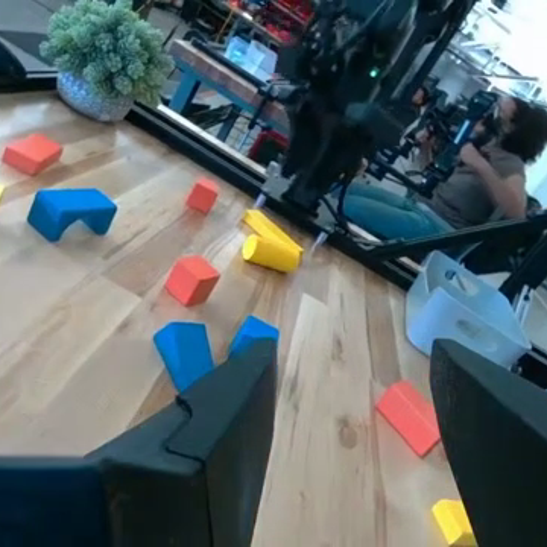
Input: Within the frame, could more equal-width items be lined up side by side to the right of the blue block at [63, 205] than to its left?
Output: yes
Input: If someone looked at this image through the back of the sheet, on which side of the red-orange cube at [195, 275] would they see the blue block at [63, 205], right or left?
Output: right
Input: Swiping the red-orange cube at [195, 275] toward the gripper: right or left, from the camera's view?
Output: right
